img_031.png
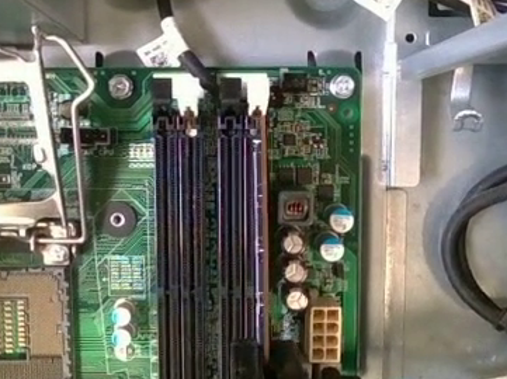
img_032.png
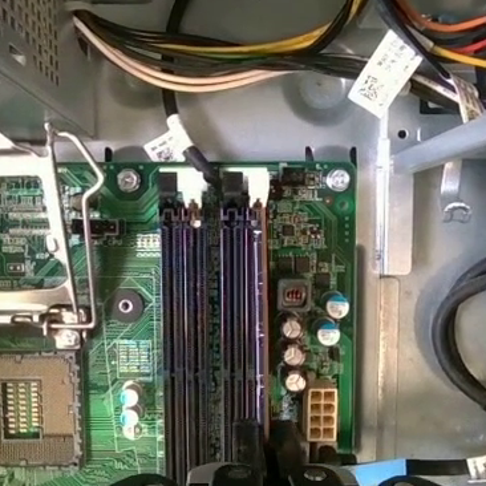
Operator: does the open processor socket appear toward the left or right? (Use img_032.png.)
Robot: left
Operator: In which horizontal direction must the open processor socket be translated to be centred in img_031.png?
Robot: right
